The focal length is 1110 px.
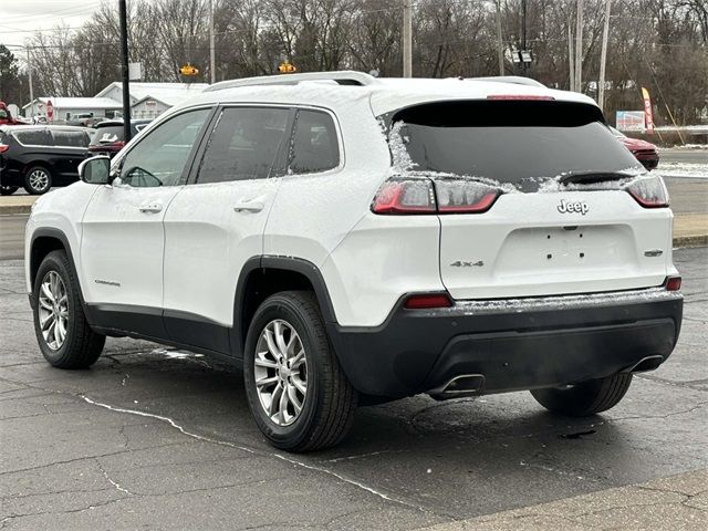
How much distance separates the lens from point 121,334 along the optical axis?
679 cm

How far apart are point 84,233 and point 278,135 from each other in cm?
187

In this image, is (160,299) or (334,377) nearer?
(334,377)

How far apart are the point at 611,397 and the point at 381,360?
1758 mm

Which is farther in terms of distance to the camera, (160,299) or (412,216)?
(160,299)

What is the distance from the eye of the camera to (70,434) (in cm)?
567

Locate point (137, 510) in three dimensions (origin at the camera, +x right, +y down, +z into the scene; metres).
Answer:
(-0.88, 1.00, 4.49)

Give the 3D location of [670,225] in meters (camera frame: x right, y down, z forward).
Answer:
(1.56, -0.20, 5.46)

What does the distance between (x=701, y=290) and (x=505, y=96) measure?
21.6 feet

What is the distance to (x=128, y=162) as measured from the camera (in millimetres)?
6809

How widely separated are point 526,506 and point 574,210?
1380mm

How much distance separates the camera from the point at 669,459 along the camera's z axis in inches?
209

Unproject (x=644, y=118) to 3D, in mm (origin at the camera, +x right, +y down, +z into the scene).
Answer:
(14705, -7423, 56000)

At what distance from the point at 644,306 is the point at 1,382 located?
158 inches

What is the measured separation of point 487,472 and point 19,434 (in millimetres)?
2402

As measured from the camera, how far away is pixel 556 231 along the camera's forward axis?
16.6 ft

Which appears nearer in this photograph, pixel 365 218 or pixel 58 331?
pixel 365 218

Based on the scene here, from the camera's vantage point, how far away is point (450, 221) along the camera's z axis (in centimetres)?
482

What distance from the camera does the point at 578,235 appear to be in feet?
16.9

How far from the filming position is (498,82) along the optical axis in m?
5.85

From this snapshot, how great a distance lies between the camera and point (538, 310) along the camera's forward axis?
491 cm
